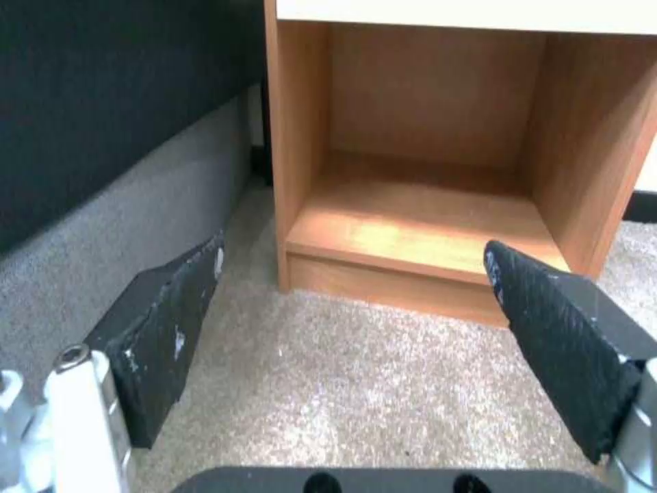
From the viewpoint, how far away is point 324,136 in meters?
0.639

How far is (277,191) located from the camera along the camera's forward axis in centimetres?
44.1

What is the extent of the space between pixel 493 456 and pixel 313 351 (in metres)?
0.214

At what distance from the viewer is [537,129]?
56.0 centimetres

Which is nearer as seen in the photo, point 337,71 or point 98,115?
point 98,115

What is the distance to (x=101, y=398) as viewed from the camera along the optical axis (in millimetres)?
63

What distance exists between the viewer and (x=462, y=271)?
16.62 inches

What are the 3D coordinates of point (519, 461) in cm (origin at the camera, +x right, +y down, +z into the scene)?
(19.3, 16.1, 33.0)

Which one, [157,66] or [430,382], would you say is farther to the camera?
[430,382]

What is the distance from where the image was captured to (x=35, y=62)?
21.4 cm

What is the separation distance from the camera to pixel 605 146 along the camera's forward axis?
0.374 metres

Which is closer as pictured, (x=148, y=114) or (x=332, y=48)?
(x=148, y=114)

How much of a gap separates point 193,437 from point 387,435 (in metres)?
0.200

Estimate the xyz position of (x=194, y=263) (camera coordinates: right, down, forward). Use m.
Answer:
(-0.041, 0.004, 0.103)

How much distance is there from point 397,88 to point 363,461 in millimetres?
504

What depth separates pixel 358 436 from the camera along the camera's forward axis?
0.345m

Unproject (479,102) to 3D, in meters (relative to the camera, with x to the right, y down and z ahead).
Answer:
(0.282, -0.201, 0.613)

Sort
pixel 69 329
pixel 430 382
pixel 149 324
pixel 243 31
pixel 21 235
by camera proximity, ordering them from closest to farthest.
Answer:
1. pixel 149 324
2. pixel 21 235
3. pixel 69 329
4. pixel 430 382
5. pixel 243 31

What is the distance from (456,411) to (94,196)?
397mm

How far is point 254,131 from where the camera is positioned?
73.9 centimetres

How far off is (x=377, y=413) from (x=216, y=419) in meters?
0.174

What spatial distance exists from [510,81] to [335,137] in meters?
0.333

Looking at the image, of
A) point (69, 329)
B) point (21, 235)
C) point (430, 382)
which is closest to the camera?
point (21, 235)
